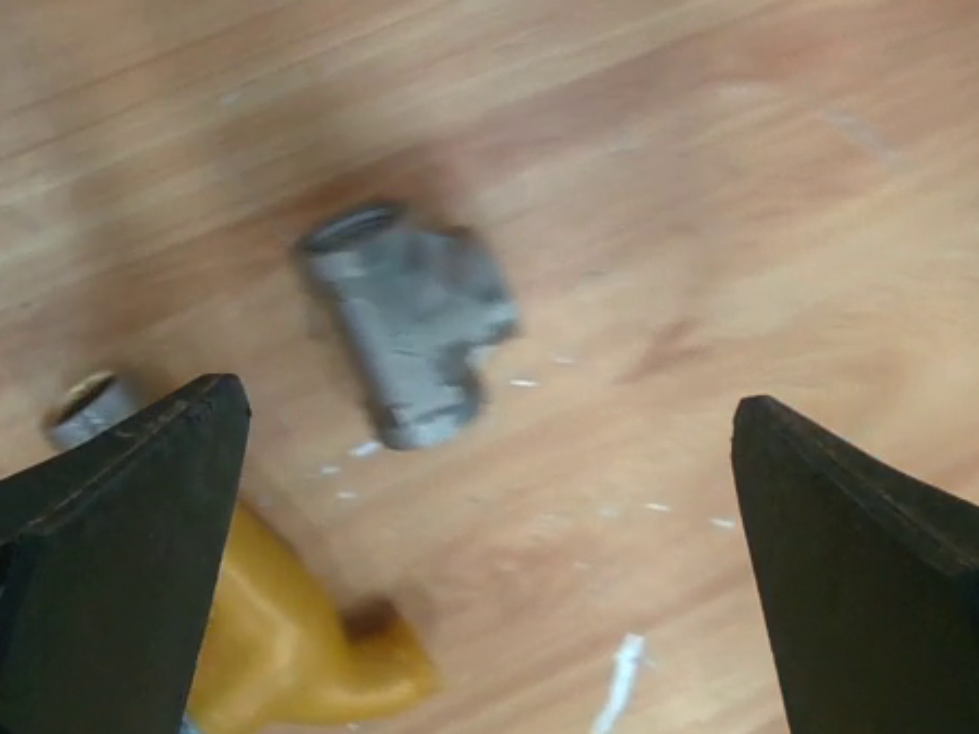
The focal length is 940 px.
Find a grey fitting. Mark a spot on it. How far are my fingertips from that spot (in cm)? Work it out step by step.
Where the fingertips would meet: at (487, 413), depth ≈ 14.9 cm
Grey fitting: at (409, 285), depth ≈ 18.0 cm
Ahead = object depth − fingertip depth = 18.0 − 14.9 = 3.1 cm
Right of the fingertips ≈ -1.5 cm
Down from the fingertips ≈ -2.1 cm
Straight-line distance = √(ahead² + right² + down²) = √(3.1² + (-1.5)² + (-2.1)²) = 4.0 cm
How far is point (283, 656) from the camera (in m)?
0.199
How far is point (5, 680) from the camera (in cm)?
7.7
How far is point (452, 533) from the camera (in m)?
0.229
